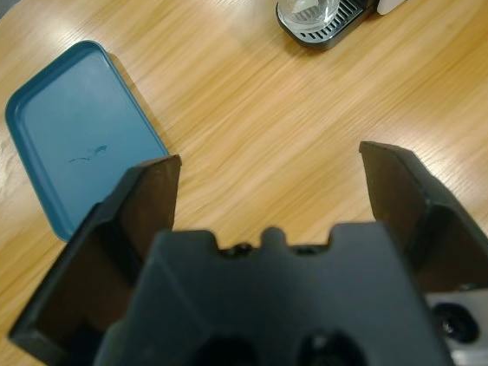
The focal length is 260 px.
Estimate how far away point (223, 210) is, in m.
0.301
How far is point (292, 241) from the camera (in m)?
0.287
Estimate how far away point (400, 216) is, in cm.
9.0
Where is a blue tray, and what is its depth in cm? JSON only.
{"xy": [79, 127], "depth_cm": 34.0}
